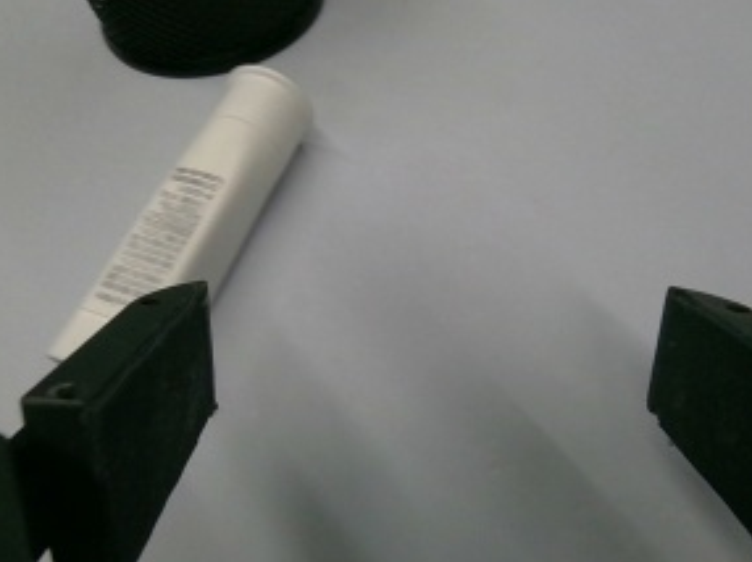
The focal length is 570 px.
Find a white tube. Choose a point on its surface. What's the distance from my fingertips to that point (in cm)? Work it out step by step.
Where the fingertips would meet: at (420, 303), depth ≈ 11.2 cm
White tube: at (180, 245), depth ≈ 12.8 cm
Forward = object depth − fingertip depth = 12.8 − 11.2 = 1.6 cm
Right of the fingertips ≈ -5.2 cm
Down from the fingertips ≈ -1.2 cm
Total distance = √(forward² + right² + down²) = √(1.6² + (-5.2)² + (-1.2)²) = 5.6 cm
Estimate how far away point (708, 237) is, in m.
0.144
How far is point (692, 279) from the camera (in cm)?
13.8
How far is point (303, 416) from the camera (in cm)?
12.6
